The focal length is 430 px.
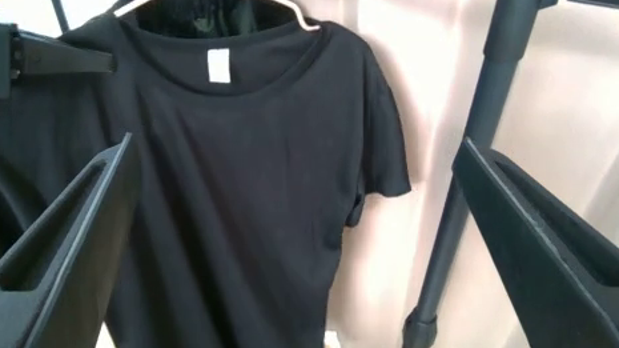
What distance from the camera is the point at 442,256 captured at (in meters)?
0.373

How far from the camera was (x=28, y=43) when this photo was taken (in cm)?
31.7

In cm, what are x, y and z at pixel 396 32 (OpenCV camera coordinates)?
(10.9, -18.4, 57.4)

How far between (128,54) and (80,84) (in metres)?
0.058

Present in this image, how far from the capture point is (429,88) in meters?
0.593

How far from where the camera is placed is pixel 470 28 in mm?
512

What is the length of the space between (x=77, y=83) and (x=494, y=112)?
378mm

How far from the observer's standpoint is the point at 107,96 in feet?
1.403

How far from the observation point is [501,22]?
24.9 cm

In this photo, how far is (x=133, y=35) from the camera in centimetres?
42.6

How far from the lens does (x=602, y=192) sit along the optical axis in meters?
0.543

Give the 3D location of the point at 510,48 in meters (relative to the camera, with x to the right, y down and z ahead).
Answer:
(0.112, -0.071, 0.255)

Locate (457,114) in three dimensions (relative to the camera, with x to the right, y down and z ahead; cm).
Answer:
(19.2, -8.0, 59.3)

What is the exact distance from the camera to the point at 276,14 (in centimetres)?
54.9
